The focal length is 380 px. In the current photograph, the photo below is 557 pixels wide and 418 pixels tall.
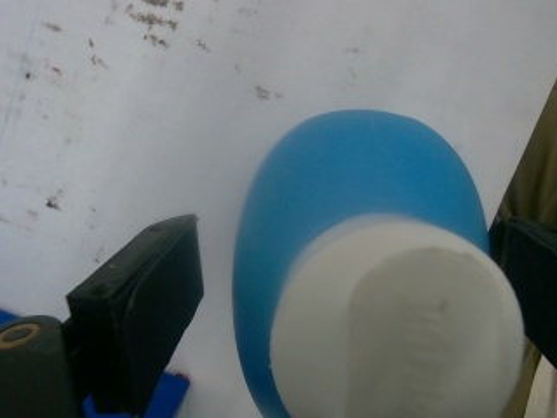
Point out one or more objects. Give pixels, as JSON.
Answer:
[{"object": "white cap", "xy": [399, 321]}, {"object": "bottle", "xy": [352, 175]}]

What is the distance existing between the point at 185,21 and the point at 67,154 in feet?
0.347

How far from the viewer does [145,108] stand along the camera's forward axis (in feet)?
0.760

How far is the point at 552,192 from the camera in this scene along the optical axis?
1.151ft

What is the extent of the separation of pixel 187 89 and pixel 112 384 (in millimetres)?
191

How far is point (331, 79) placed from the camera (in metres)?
0.224

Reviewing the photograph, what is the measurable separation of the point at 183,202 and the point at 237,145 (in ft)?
0.158

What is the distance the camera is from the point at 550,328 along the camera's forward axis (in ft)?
0.246

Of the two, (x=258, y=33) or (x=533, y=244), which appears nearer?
(x=533, y=244)

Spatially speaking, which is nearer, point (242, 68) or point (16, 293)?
point (242, 68)

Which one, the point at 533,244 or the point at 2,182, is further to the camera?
the point at 2,182

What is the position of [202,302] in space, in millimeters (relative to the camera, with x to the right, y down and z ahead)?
(-47, 59, 243)

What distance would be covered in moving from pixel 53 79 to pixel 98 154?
0.163 ft

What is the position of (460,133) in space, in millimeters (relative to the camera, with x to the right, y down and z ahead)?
(112, -47, 223)

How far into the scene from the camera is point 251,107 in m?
0.228

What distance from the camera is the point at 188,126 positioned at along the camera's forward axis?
0.231 m

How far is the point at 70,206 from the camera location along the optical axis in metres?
0.241

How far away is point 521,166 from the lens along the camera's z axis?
35.5cm
